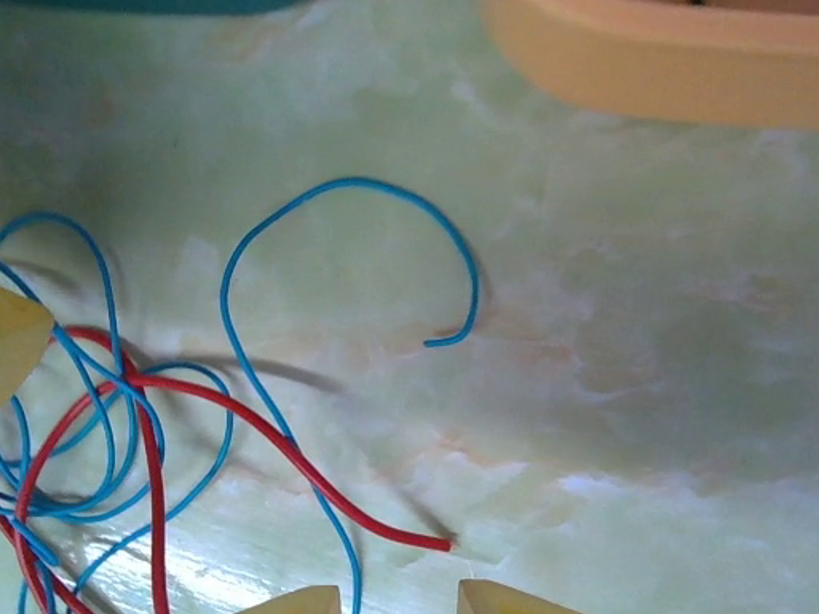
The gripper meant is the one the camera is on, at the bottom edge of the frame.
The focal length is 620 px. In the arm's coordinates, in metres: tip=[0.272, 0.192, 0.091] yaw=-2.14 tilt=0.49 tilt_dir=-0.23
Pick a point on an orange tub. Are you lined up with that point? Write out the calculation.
Orange tub: at (746, 56)
Where the gripper would land: (448, 507)
Error right in the image ≈ 0.057 m
Error up in the image ≈ 0.085 m
Image right, in the arm's axes = (cos(yaw), sin(yaw)) = (cos(-2.14), sin(-2.14)) = (-0.539, -0.842)
Image up, in the arm's axes = (-sin(yaw), cos(yaw)) = (0.842, -0.539)
Move = error right × image right + error up × image up = 0.057 × (-0.539, -0.842) + 0.085 × (0.842, -0.539) = (0.041, -0.094) m
Target = tip + move = (0.272, 0.192) + (0.041, -0.094) = (0.313, 0.098) m
Length of the move = √(0.041² + (-0.094)²) = 0.103 m
Lined up (within 0.02 m)? 0.103 ≥ 0.02, so no
